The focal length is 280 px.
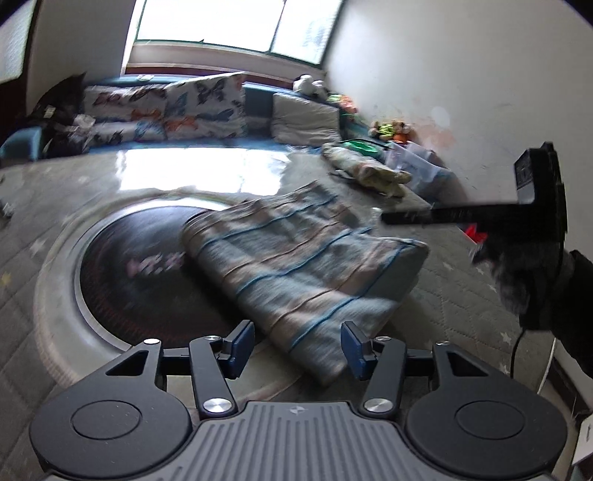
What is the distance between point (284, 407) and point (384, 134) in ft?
7.417

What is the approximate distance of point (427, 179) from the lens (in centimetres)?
163.3

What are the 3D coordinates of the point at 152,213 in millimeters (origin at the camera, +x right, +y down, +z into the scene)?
(-190, -60, 317)

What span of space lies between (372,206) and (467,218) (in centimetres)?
32.2

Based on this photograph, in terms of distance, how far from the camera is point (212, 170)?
456 millimetres

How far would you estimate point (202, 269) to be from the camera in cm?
25.8

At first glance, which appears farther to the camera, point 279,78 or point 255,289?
point 279,78

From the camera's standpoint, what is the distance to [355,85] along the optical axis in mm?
2258

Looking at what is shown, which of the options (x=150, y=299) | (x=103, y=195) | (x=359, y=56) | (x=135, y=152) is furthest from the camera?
(x=359, y=56)

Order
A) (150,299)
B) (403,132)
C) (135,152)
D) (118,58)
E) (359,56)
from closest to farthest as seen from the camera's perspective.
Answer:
(150,299) < (135,152) < (118,58) < (403,132) < (359,56)

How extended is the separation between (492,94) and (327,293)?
6.527ft

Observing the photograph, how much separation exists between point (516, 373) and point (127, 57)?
101.46 inches

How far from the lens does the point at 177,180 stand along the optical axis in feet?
1.305

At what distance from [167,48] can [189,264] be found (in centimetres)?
252.8

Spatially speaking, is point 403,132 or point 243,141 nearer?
point 243,141

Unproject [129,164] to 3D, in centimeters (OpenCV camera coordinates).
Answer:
(-30.0, -17.0, 40.0)

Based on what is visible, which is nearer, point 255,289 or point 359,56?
point 255,289

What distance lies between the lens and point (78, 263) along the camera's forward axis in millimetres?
219

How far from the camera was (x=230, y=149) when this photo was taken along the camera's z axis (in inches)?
21.96

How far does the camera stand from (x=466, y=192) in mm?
1615

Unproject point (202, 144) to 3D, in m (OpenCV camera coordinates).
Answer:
(-0.573, -0.686, 1.466)

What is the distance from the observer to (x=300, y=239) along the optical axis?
11.65 inches

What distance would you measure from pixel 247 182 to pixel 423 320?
34.5 cm
